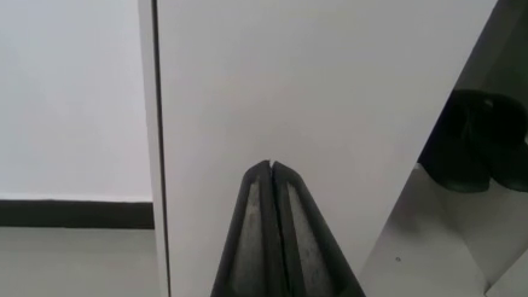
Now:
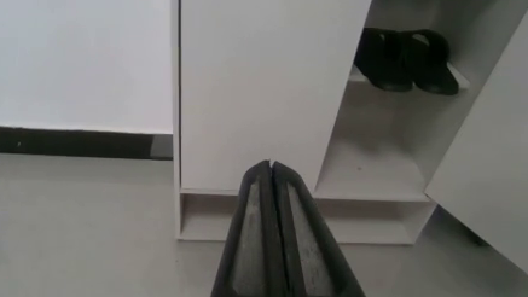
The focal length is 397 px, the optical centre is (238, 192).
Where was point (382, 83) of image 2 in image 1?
[448, 182]
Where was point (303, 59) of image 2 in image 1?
[342, 164]
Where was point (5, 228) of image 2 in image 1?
out of view
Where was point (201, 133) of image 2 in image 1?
[193, 253]
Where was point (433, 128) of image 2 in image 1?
[496, 213]
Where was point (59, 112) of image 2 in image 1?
[21, 180]
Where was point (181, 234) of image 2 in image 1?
out of view
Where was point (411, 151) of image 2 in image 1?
[462, 231]
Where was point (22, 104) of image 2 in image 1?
out of view
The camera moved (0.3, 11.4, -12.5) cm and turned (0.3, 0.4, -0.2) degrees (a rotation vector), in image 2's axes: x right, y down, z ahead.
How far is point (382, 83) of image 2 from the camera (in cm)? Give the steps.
In image 1: (448, 182)
Lens distortion: small
Without the rotation = (448, 182) rotated by (-0.3, -0.4, 0.2) degrees = (444, 185)
Shift in y = 185 − 83 = 102 px
Pixels from centre = 185 − 192 = -7 px
Depth = (focal length × move down − pixels from centre × move ahead) ÷ shift = (397 × 11.4 − (-7) × (-12.5)) ÷ 102 = (4525.8 − 87.5) ÷ 102 = 4438.3 ÷ 102 = 43.5 cm
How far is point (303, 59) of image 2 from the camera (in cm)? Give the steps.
In image 1: (342, 164)
Lens distortion: small
Without the rotation = (342, 164) rotated by (-0.3, -0.4, 0.2) degrees = (339, 166)
Shift in y = 166 − 59 = 107 px
Pixels from centre = 166 − 192 = -26 px
Depth = (focal length × move down − pixels from centre × move ahead) ÷ shift = (397 × 11.4 − (-26) × (-12.5)) ÷ 107 = (4525.8 − 325) ÷ 107 = 4200.8 ÷ 107 = 39.3 cm
